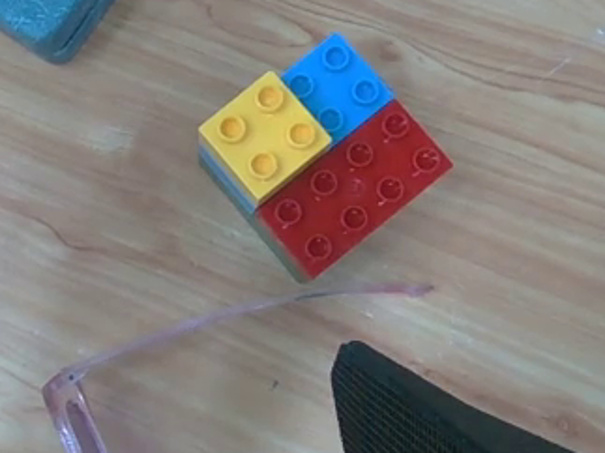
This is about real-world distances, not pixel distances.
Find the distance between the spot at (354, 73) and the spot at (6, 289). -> Around 0.158 m, point to point.
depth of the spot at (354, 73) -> 0.298 m from the camera.
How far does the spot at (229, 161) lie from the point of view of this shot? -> 0.269 m, roughly.
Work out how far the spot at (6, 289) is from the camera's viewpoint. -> It's 0.310 m away.
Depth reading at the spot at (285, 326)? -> Around 0.323 m.
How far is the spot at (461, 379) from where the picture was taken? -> Somewhere near 0.330 m.
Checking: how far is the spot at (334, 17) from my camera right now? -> Depth: 0.340 m.
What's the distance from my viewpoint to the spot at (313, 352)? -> Roughly 0.323 m from the viewpoint.
